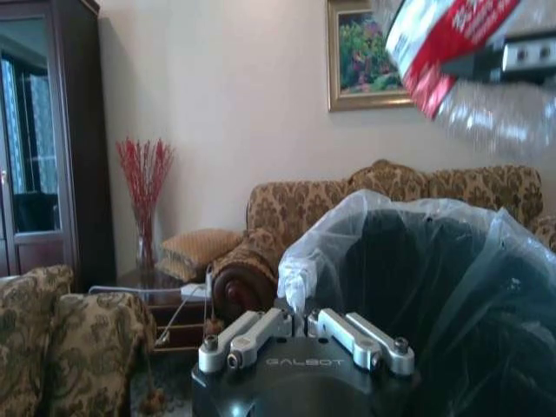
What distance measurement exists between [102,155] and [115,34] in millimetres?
733

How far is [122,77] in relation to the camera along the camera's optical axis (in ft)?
7.285

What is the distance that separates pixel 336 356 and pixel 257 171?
211.1cm

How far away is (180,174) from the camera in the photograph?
2.226 m

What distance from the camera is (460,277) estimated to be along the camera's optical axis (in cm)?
24.6

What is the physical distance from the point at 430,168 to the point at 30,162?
284.1 cm

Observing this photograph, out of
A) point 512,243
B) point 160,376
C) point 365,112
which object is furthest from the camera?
point 365,112

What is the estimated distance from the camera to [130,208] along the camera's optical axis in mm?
2235

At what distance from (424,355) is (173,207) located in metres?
2.209

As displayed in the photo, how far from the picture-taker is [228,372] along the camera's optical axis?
0.415 feet

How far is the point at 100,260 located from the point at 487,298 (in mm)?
2378

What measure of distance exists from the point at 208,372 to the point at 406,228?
19.8 centimetres

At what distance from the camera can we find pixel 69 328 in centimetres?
83.5

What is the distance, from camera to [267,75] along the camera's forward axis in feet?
7.208

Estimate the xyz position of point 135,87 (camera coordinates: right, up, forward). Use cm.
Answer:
(-114.7, 72.0, 222.0)

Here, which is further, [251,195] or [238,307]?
[251,195]

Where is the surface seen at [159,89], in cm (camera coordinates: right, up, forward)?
(-95.3, 70.8, 221.6)

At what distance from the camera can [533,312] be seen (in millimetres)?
213

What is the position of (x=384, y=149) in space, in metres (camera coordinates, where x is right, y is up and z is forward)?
(0.813, 0.348, 2.205)

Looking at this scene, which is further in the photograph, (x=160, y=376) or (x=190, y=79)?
(x=190, y=79)

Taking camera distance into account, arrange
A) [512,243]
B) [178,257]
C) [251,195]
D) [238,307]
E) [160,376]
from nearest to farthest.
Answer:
[512,243] < [238,307] < [160,376] < [178,257] < [251,195]

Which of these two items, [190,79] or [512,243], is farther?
[190,79]

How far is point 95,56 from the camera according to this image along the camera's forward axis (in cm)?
213.6
